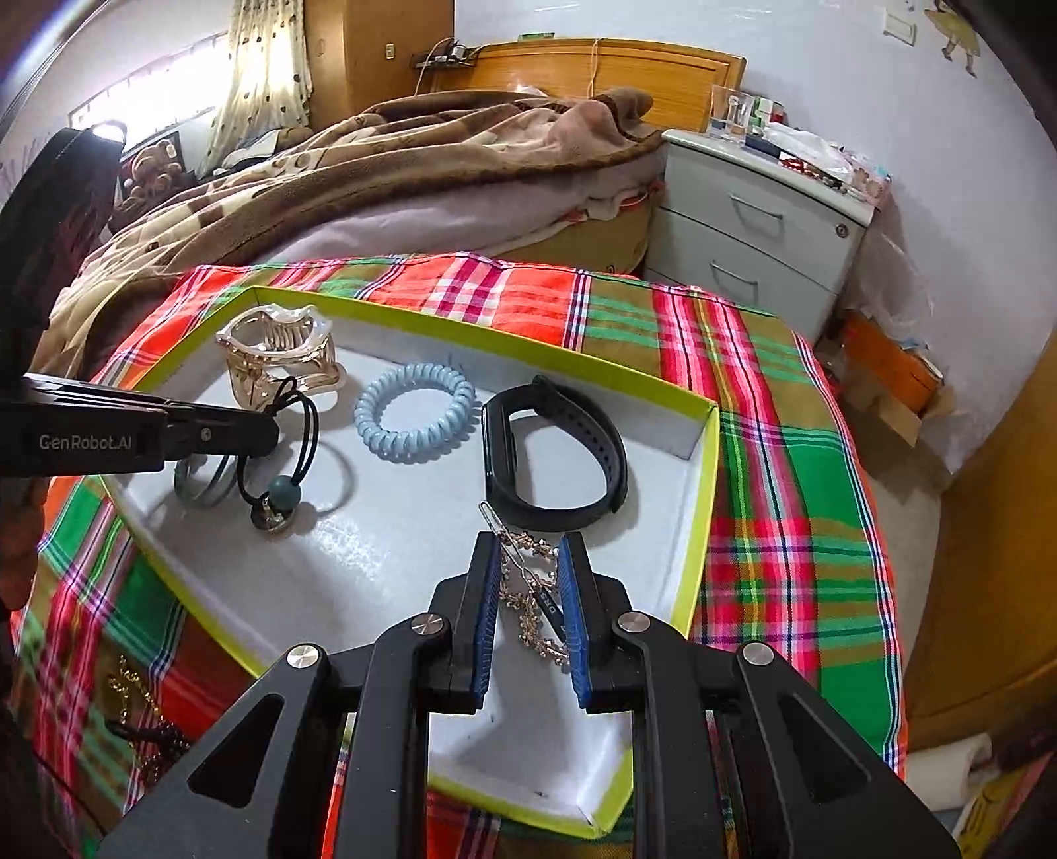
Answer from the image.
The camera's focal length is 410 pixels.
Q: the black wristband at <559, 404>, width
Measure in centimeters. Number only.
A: 5.2
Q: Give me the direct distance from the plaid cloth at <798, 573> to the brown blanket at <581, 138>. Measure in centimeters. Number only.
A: 75.3
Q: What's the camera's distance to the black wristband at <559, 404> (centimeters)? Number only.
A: 16.7
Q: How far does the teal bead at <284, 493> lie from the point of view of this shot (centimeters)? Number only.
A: 13.4
